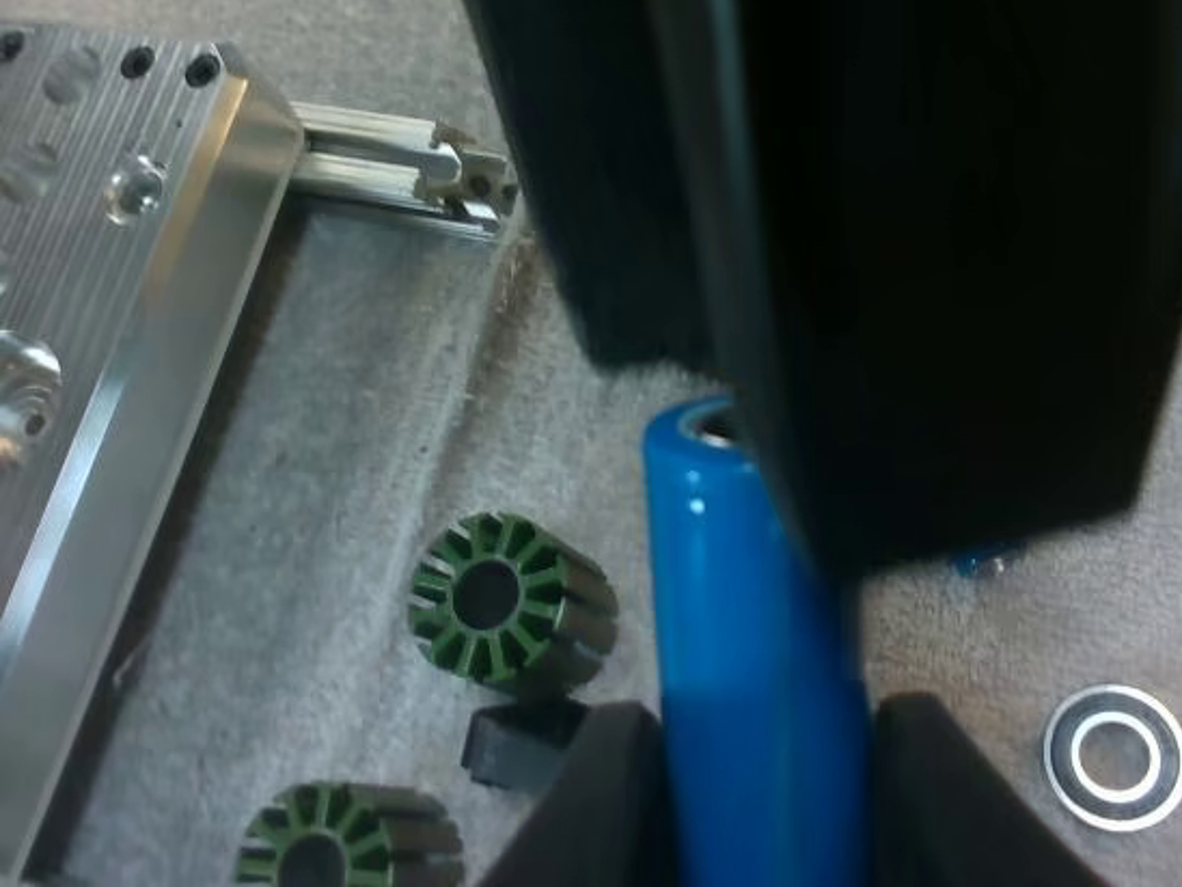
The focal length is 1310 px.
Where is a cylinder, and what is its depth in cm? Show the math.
Pixel: (745, 650)
Edge pixels: (659, 654), (846, 637)
Span in the image = √((846 − 659)² + (654 − 637)²) = 188 px
Actual span ≈ 1.3 cm
Depth = focal length × actual span ÷ span in the image = 1310 × 1.3 ÷ 188 = 9.1 cm
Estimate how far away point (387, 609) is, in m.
0.35
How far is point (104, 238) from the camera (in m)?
0.34
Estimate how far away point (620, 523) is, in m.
0.34
